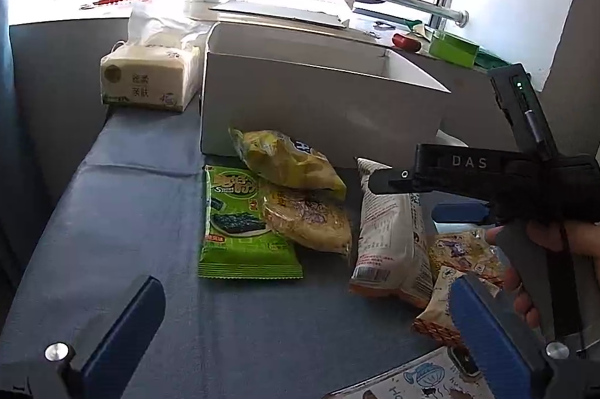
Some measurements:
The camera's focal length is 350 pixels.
A helper must lay a rope straight from the camera to one object. Which requires the shortest rope, the green seaweed pack located at <243, 227> or the tissue pack located at <148, 78>? Answer: The green seaweed pack.
With the camera looking straight north, which compass direction, east or west, leads from the green seaweed pack located at <243, 227> toward the tissue pack located at <148, 78>? Answer: West.
If a depth cutoff kept only the closer of the round cake pack located at <308, 218> and the tissue pack located at <148, 78>, would the round cake pack located at <308, 218> be kept? Answer: Yes.
To keep the round cake pack located at <308, 218> from colliding with the tissue pack located at <148, 78>, which sideways direction in the image should it not be moved, right or left? Answer: Left.
Which is nearer to bumping into the top border of the picture: the round cake pack located at <308, 218> or the tissue pack located at <148, 78>? Answer: The tissue pack.
